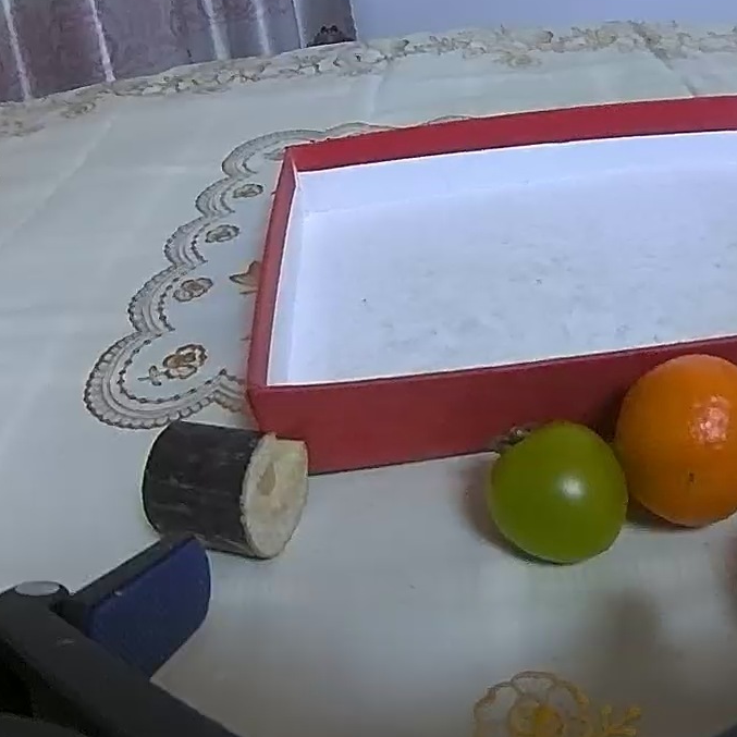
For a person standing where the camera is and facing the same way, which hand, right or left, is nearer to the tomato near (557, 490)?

right

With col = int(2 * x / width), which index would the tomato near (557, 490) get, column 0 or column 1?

column 1

